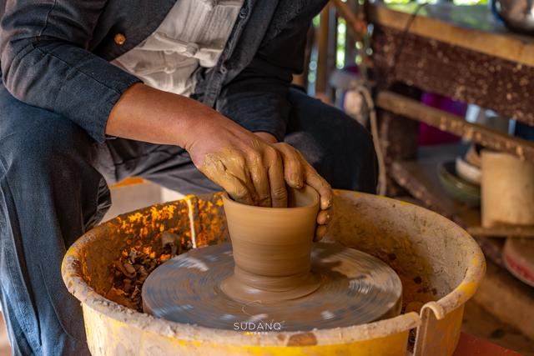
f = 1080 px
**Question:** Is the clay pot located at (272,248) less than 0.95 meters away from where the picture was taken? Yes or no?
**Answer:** no

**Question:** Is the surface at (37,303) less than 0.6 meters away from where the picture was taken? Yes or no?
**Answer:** no

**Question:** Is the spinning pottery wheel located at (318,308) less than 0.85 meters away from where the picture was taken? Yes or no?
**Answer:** no

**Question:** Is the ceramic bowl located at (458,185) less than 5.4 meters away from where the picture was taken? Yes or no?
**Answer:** yes

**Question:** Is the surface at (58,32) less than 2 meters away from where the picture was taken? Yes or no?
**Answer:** yes

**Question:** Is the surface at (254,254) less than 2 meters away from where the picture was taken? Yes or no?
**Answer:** yes

